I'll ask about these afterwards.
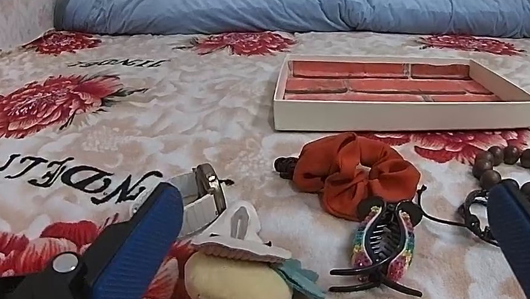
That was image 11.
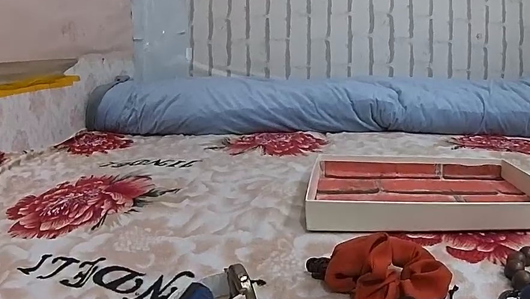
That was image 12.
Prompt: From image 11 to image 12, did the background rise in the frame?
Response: No.

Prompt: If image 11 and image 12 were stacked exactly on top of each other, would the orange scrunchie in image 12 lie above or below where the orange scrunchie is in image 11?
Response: Below.

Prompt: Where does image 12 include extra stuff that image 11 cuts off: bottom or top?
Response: Top.

